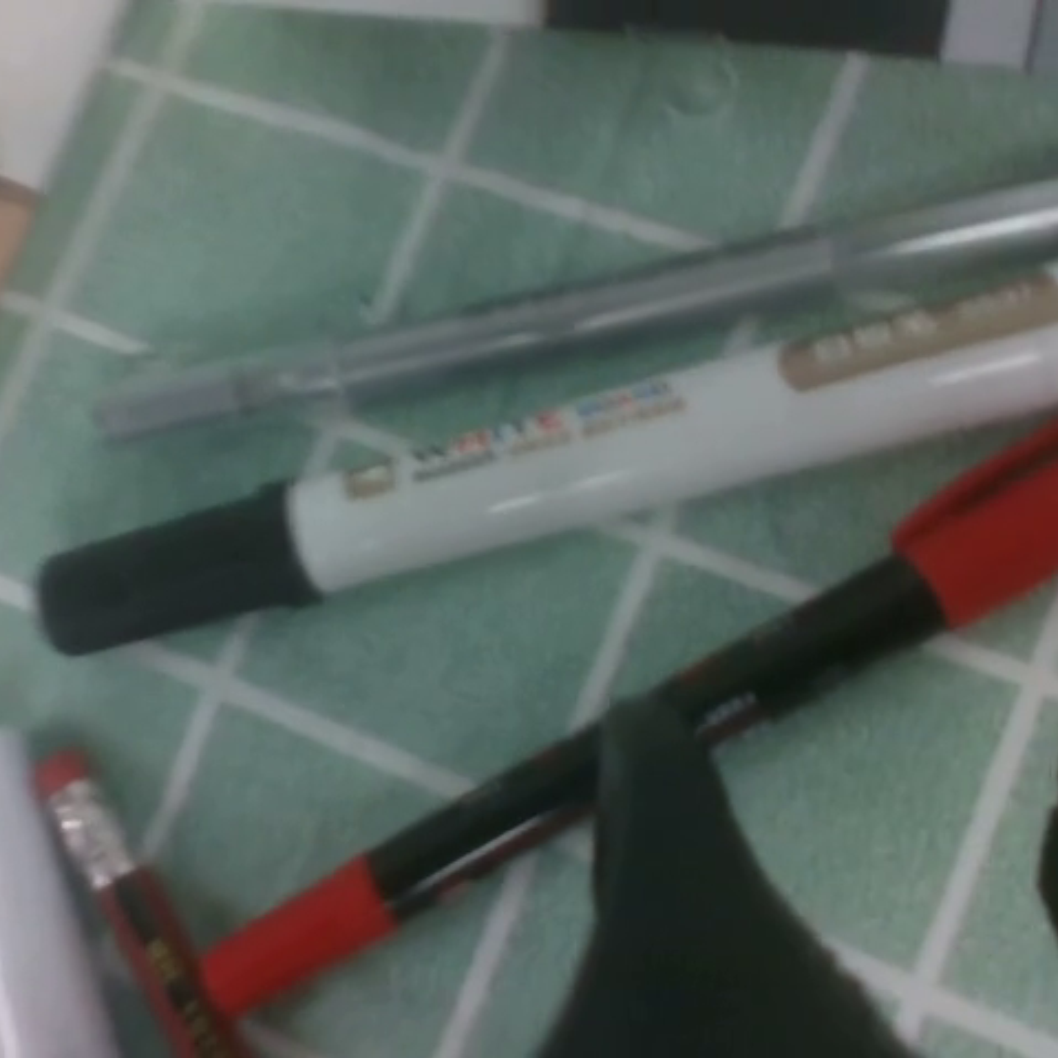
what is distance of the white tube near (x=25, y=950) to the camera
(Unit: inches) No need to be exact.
The camera is 7 inches from the white tube near (x=25, y=950).
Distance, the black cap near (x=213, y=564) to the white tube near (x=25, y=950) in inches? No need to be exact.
Somewhere around 2 inches.
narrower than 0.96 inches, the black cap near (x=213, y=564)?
Yes.
